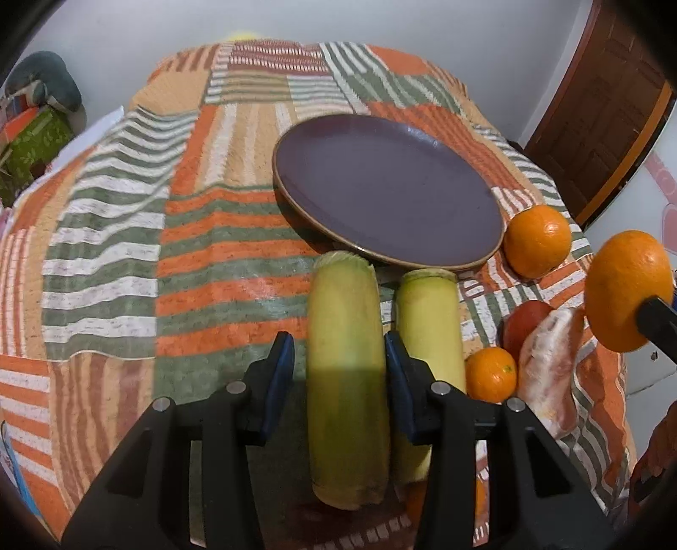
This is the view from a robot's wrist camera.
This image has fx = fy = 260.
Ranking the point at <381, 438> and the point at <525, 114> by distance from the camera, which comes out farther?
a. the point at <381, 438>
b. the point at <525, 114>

b. the point at <525, 114>

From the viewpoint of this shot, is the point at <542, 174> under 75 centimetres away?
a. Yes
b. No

a. Yes

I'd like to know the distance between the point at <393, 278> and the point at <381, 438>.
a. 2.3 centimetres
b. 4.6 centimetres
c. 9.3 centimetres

c. 9.3 centimetres

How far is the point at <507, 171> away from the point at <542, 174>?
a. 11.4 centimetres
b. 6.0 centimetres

a. 11.4 centimetres

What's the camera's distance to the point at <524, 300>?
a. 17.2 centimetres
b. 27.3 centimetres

a. 17.2 centimetres

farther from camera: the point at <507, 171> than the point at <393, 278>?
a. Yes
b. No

a. Yes

